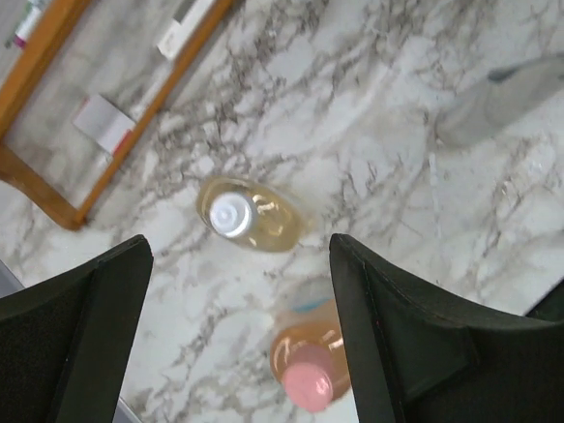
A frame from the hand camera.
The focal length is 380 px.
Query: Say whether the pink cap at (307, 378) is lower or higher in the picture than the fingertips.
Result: lower
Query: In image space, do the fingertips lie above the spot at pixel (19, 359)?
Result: yes
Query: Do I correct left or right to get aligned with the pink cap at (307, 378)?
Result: right
